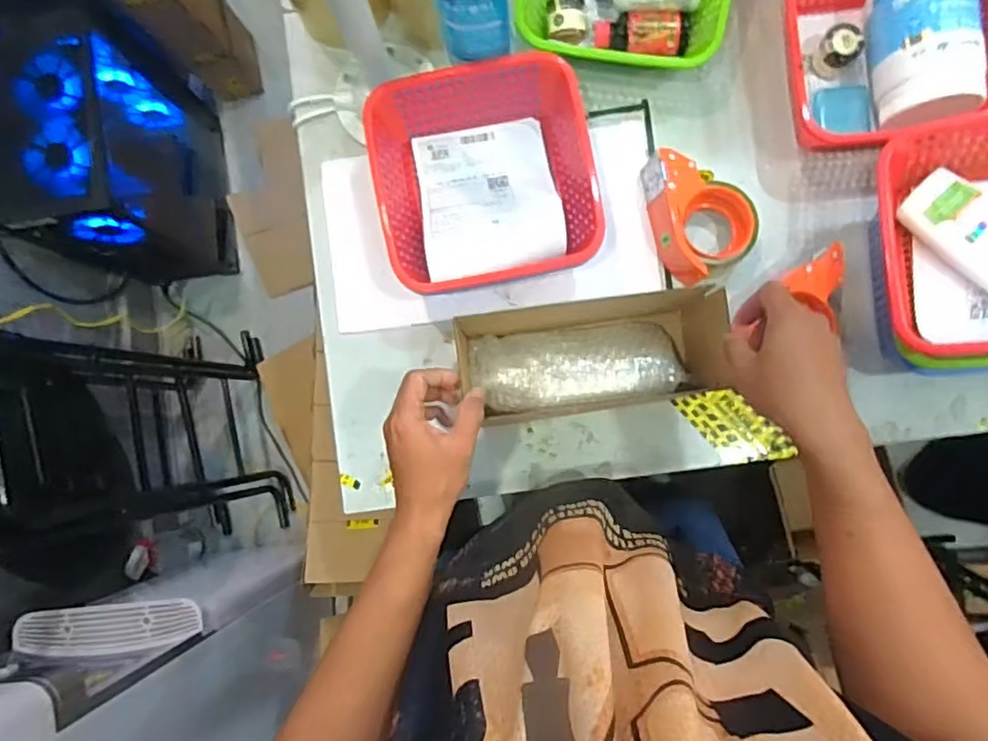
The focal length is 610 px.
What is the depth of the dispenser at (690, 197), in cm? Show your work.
Opposite edges: (685, 155), (685, 285)
Real span ≈ 14.9 cm
Apparent span = 285 − 155 = 130 px
Distance from the camera = focal length × real span ÷ apparent span = 610 × 14.9 ÷ 130 = 69.9 cm
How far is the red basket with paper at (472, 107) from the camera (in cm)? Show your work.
Opposite edges: (374, 194), (593, 151)
Real span ≈ 24.8 cm
Apparent span = √((593 − 374)² + (194 − 151)²) = 223 px
Distance from the camera = focal length × real span ÷ apparent span = 610 × 24.8 ÷ 223 = 67.8 cm
